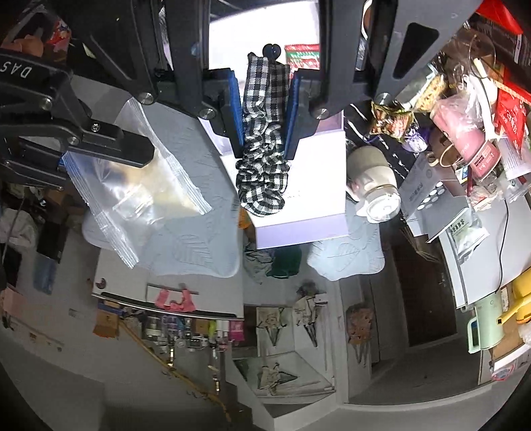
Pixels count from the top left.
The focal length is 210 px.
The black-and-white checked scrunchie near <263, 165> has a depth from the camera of 4 inches.
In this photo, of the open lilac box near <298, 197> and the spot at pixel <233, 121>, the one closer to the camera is the spot at pixel <233, 121>.
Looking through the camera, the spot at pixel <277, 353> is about 79 inches away.
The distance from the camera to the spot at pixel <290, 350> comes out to 75 inches.
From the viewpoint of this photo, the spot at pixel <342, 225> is 18 inches away.
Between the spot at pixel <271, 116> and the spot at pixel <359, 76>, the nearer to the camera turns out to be the spot at pixel <359, 76>.
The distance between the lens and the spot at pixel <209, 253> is 21 inches.
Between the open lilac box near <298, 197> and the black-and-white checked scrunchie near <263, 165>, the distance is 13 inches.
